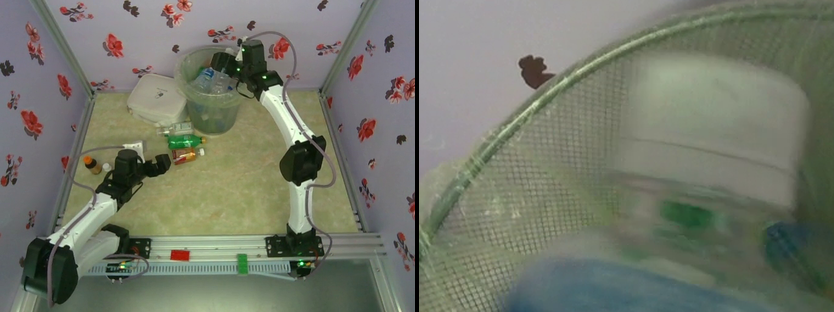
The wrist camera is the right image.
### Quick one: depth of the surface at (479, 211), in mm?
Roughly 233 mm.

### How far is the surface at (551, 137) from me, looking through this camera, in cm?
Roughly 23.7 cm.

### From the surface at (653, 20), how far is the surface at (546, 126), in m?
Roughly 0.116 m.

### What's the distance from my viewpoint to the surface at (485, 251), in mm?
Roughly 238 mm.

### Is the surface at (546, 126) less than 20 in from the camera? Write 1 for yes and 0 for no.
1

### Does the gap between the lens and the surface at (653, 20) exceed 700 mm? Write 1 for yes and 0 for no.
0

